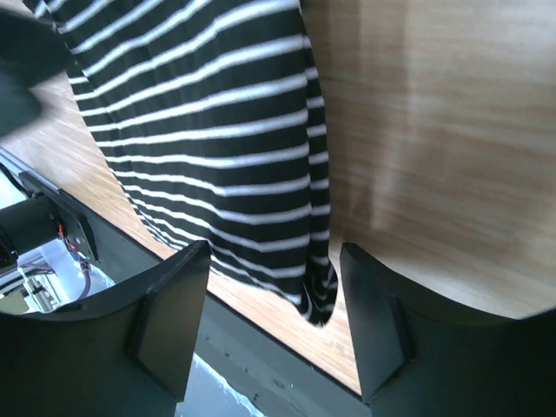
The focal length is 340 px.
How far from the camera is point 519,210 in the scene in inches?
3.92

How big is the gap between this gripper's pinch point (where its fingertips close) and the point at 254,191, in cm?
3.5

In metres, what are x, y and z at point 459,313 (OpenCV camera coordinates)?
(0.038, 0.022, 0.072)

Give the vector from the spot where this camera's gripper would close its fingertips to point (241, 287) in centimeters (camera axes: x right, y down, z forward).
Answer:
(-2.3, 3.7, 8.3)

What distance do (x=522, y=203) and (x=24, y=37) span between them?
15.3 centimetres

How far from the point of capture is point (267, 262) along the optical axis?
5.24 inches

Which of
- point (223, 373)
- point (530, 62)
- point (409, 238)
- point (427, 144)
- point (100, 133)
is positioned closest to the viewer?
point (530, 62)

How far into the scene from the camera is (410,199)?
12.1 centimetres

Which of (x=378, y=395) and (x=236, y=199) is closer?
(x=378, y=395)

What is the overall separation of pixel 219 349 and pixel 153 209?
0.157 m

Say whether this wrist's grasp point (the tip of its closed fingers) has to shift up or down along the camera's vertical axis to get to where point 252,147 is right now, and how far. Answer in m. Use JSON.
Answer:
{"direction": "up", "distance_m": 0.039}

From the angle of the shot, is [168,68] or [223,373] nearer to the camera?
[168,68]

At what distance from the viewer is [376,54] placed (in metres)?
0.106

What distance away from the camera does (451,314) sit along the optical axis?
0.072m

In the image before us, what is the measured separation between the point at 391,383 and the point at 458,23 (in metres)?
0.095

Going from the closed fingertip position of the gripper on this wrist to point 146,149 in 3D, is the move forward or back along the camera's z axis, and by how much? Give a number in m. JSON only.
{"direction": "forward", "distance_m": 0.036}

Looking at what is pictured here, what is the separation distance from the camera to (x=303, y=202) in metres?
0.121

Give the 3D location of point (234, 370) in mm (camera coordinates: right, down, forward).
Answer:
(-39, 144, 300)

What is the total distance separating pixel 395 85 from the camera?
0.107m

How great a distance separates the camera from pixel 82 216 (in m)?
0.397

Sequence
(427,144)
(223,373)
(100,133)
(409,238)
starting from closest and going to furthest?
(427,144), (409,238), (100,133), (223,373)

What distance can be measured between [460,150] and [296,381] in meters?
0.198

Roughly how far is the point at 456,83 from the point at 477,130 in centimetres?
1.5

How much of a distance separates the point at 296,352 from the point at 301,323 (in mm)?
35

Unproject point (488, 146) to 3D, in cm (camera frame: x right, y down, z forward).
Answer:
(6.1, -1.8, 9.8)

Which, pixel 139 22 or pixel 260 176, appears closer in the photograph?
pixel 260 176

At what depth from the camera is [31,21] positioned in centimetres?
9.8
